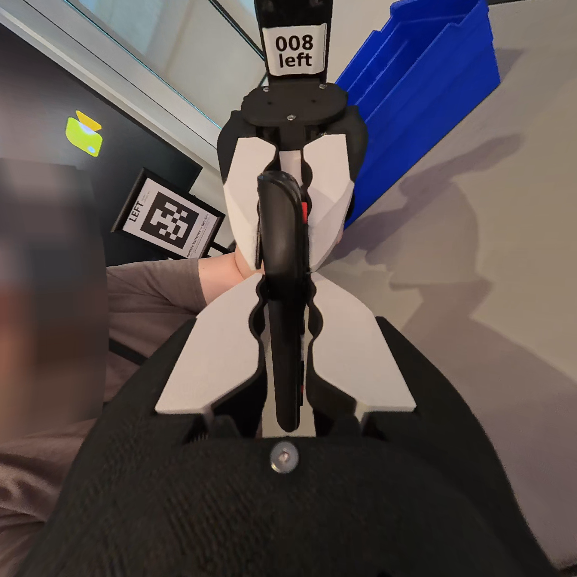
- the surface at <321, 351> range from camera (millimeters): 80
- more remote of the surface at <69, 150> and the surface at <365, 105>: surface at <69, 150>
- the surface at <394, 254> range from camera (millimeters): 302
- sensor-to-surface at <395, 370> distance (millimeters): 73
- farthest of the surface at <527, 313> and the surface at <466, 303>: surface at <466, 303>
